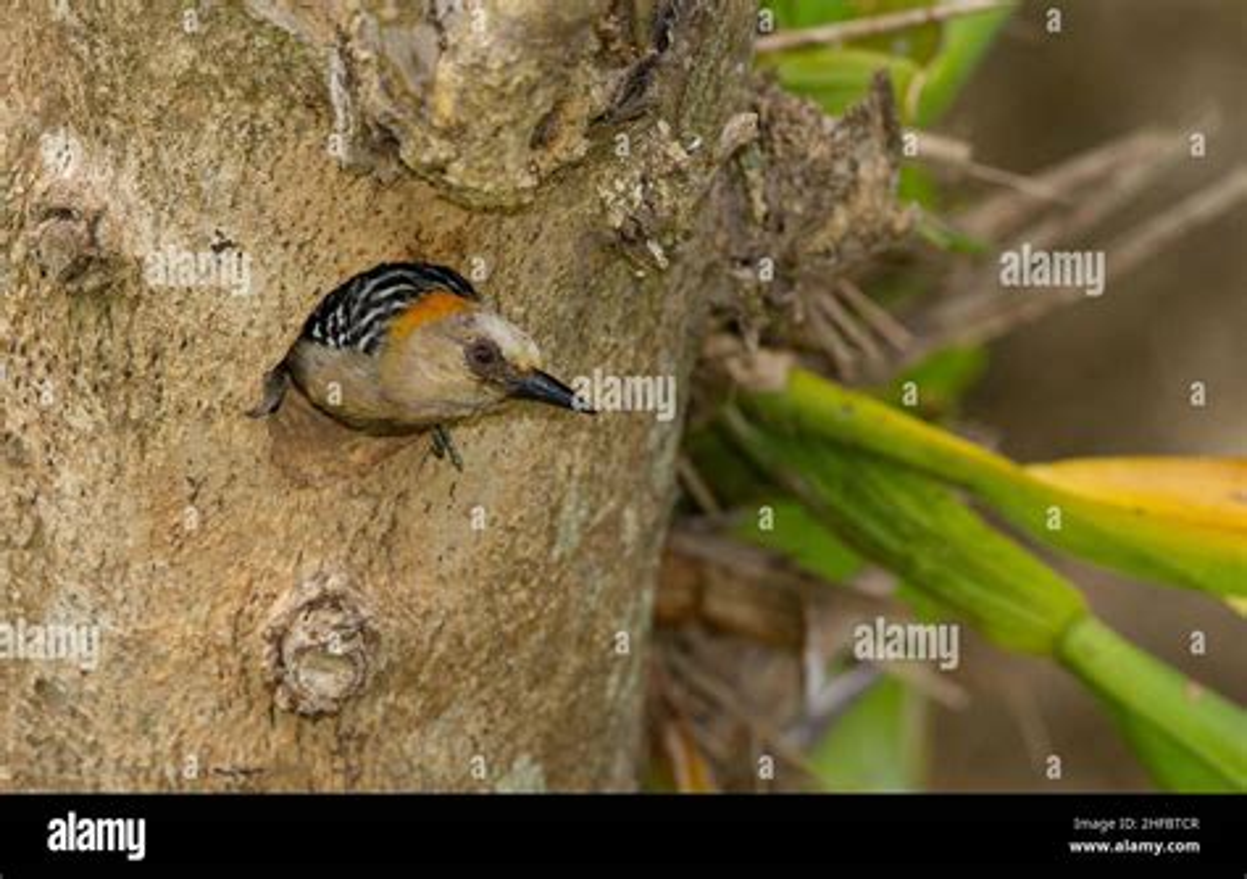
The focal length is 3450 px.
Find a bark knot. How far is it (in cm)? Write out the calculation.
Position in the image: (319, 646)
Edges: (309, 714), (332, 575)
Apparent size = sqrt((332 - 309)^2 + (714 - 575)^2) = 141 px
Actual size: about 3.4 cm
Distance from the camera = focal length * actual size / apparent size = 3450 * 3.4 / 141 = 83.2 cm
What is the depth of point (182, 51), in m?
0.78
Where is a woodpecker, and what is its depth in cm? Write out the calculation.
Position in the image: (411, 356)
Edges: (288, 353), (580, 398)
Apparent size = sqrt((580 - 288)^2 + (398 - 353)^2) = 295 px
Actual size: about 7.1 cm
Distance from the camera = focal length * actual size / apparent size = 3450 * 7.1 / 295 = 83.0 cm
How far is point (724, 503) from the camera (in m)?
1.11
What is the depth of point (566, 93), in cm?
75.1
